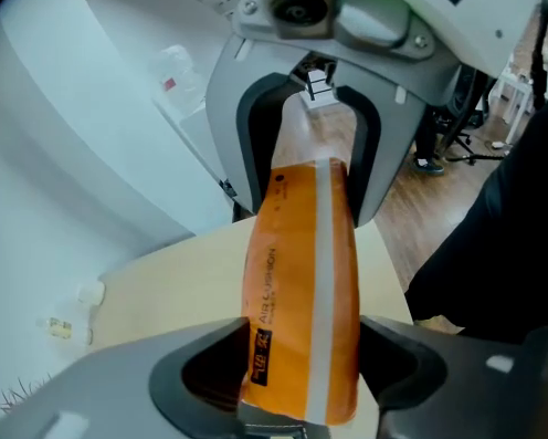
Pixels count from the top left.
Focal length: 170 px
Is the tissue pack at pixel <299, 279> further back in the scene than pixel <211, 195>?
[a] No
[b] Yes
a

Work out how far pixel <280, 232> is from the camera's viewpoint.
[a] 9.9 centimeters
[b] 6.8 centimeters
a

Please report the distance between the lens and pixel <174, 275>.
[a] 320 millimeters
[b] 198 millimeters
a

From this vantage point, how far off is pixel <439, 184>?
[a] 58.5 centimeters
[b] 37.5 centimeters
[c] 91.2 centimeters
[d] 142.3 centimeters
c

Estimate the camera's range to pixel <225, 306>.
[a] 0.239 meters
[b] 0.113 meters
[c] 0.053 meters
a

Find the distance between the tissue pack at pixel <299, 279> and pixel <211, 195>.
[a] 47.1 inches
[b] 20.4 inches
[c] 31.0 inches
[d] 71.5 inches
a

